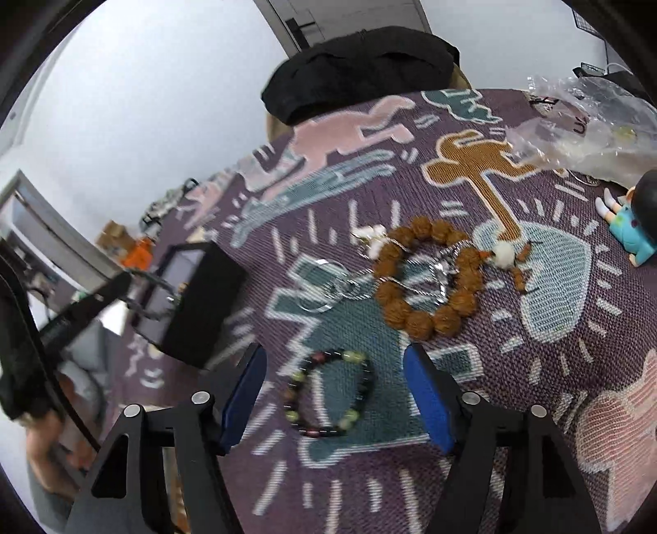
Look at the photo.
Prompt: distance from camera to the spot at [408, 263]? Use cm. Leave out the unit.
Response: 19.3

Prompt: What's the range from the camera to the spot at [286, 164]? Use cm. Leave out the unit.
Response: 37.7

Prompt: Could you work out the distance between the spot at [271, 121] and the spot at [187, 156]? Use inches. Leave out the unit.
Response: 53.7

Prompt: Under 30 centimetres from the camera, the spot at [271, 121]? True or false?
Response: false

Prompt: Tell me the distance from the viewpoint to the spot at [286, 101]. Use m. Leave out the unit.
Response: 0.450

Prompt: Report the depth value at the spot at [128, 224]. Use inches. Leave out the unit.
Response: 69.5

